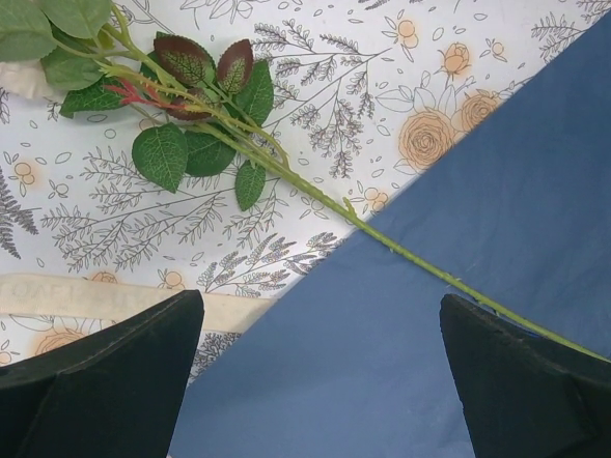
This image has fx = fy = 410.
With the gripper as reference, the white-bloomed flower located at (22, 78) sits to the left.
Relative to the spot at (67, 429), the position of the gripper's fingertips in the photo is higher.
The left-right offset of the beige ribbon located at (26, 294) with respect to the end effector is 18 cm left.
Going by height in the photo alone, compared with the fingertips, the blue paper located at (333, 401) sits lower.
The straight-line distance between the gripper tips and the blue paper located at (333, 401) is 17 cm.
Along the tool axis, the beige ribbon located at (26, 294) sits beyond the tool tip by 6 cm.
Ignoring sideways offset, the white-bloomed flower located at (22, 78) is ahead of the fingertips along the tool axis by 12 cm.
